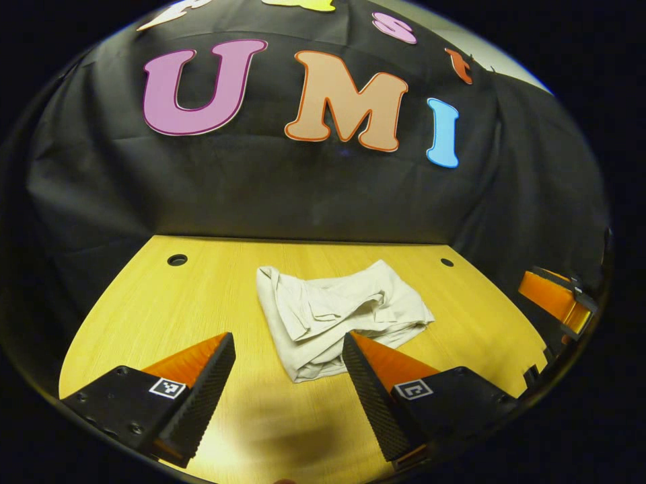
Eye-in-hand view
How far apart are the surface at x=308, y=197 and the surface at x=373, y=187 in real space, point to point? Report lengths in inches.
7.2 in
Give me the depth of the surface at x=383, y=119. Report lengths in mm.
447 mm
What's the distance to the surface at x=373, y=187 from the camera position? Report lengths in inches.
22.2 in
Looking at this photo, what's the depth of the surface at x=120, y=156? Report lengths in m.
0.316 m
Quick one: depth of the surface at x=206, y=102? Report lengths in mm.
321 mm
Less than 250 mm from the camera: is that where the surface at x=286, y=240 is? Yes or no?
no
